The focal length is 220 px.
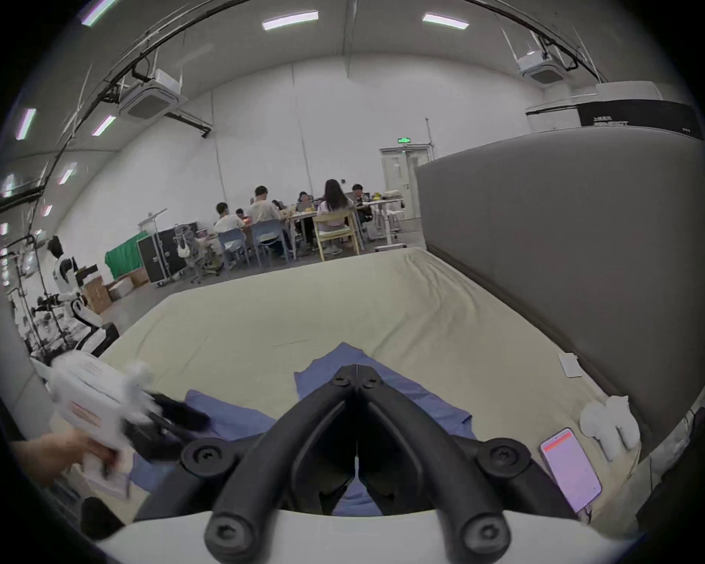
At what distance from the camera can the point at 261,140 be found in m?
4.870

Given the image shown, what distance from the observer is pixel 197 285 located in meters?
3.412

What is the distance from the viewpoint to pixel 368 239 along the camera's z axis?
13.647ft

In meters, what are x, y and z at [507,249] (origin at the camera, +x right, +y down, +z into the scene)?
(0.478, -0.099, 0.549)

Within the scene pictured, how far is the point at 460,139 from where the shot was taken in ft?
17.112

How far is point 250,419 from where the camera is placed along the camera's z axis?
36.8 cm

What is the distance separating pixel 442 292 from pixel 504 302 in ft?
0.750

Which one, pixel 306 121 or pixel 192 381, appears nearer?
pixel 192 381

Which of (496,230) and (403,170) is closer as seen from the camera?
(496,230)

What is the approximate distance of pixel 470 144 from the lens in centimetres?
527.3

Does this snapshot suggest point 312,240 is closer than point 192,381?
No

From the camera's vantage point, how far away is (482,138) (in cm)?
518.6

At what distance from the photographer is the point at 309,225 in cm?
442.3

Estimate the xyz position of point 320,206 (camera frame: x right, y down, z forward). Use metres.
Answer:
(-0.433, -1.018, 2.768)

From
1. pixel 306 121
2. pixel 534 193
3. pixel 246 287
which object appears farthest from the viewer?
pixel 306 121

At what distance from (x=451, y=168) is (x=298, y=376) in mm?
927

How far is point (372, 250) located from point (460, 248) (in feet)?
8.638

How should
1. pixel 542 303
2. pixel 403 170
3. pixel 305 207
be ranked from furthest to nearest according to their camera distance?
pixel 403 170 → pixel 305 207 → pixel 542 303

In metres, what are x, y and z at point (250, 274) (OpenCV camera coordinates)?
(-1.717, -0.126, 3.366)

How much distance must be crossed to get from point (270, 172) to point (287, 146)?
2.866 feet

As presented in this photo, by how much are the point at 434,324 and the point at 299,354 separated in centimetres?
39.2

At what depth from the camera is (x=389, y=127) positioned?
16.524ft

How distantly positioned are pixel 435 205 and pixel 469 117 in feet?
23.132
